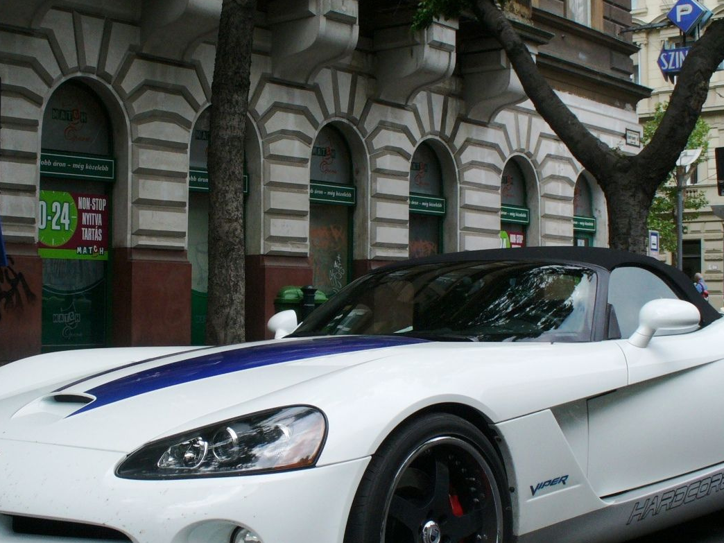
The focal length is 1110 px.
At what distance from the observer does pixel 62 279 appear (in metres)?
13.2

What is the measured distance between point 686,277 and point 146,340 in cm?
909

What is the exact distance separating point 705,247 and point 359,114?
36.3m

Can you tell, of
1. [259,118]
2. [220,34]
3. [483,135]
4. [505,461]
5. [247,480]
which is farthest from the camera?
[483,135]

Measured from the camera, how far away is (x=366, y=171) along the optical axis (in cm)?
1724

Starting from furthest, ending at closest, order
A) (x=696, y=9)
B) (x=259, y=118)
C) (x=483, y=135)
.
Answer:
(x=696, y=9), (x=483, y=135), (x=259, y=118)

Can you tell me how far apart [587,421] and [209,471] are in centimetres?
159

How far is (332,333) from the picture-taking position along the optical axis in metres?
4.82

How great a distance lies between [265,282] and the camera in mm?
15155

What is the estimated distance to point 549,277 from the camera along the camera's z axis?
4740 millimetres

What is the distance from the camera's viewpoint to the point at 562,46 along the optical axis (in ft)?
72.1

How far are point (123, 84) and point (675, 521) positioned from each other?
10280mm

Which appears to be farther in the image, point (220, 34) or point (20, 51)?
point (20, 51)

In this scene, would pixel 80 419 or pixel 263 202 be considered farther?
pixel 263 202

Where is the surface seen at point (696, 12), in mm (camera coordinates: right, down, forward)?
(7341, -5693, 24716)

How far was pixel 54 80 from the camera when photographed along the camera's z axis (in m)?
12.7

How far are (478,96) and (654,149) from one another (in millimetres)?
6685

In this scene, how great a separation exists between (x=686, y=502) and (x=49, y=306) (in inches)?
385

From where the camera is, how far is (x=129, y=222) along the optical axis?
44.3 ft

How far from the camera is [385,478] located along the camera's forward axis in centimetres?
322

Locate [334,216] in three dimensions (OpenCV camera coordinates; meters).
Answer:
(-0.42, -0.86, 17.19)

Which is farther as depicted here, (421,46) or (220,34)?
(421,46)

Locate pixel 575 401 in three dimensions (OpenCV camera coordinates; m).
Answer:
(0.76, 0.46, 3.98)
